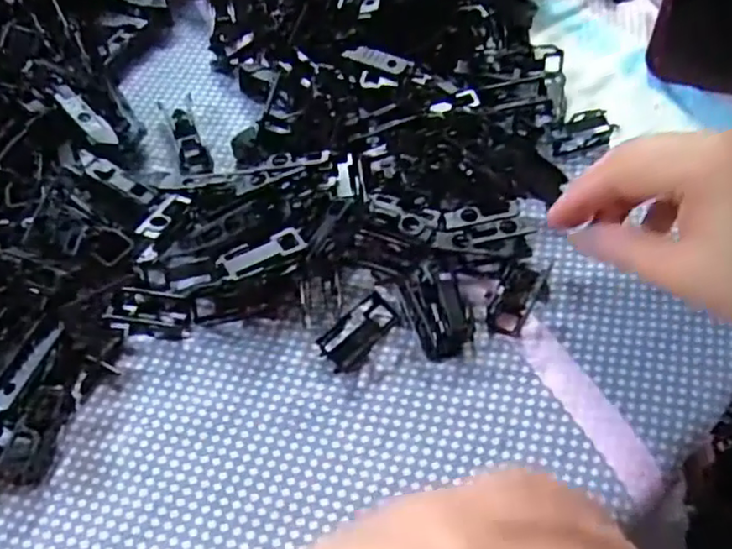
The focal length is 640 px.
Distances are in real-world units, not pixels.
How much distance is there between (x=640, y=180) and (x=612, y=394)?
94mm

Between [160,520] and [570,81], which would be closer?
[160,520]

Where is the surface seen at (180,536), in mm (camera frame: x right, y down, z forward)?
(-73, 104, 253)

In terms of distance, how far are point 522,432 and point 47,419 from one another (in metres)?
0.203

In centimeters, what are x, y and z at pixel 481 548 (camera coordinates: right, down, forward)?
(3.3, 7.9, 18.4)

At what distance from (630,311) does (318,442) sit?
157mm

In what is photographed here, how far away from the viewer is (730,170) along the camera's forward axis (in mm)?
227

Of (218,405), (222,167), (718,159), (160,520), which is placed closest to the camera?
(718,159)

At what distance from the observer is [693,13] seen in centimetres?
37.5

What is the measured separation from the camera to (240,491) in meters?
0.261

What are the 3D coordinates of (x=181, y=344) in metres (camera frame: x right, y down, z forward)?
(-0.085, 0.032, 0.297)

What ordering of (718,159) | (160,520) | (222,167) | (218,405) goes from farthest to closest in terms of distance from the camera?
(222,167) > (218,405) > (160,520) > (718,159)

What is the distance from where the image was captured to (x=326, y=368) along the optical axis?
0.956 feet

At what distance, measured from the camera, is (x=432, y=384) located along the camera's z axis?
0.286 m

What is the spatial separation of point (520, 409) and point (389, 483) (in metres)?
0.066

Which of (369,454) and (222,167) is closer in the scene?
(369,454)

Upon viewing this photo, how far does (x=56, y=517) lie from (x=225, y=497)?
0.225 ft

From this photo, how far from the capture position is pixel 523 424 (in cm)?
27.4

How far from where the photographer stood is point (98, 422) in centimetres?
28.0

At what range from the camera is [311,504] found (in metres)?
0.257

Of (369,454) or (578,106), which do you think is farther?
(578,106)

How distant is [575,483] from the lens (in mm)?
260

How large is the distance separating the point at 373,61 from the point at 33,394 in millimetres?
251
